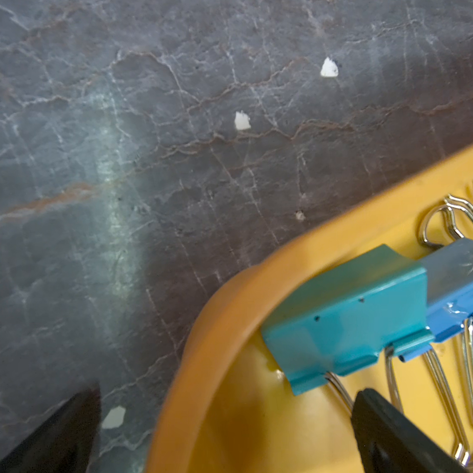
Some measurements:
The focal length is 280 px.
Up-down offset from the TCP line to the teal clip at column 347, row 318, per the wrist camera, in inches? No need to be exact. up 1
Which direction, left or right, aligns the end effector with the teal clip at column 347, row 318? right
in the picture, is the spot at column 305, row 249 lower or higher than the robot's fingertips higher
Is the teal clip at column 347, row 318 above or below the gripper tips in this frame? above
